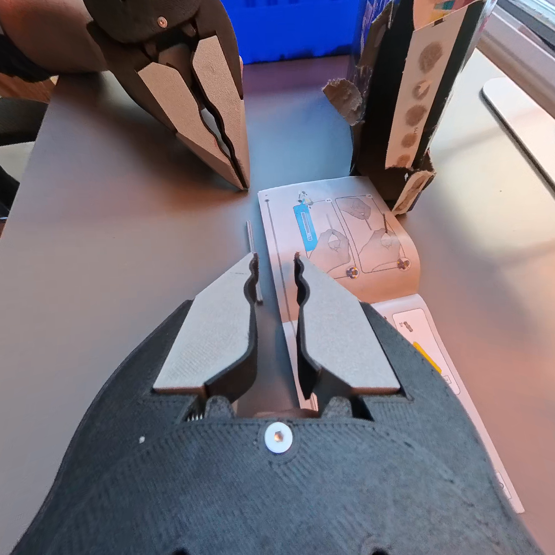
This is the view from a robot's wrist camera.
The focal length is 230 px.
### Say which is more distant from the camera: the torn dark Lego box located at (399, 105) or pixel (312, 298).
The torn dark Lego box located at (399, 105)

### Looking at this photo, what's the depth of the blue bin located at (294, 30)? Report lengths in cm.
27.2 cm

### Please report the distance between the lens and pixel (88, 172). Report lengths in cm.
22.4 cm

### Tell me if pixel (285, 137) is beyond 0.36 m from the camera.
No

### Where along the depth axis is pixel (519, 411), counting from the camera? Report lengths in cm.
14.0 cm

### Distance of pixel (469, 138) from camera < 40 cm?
Yes

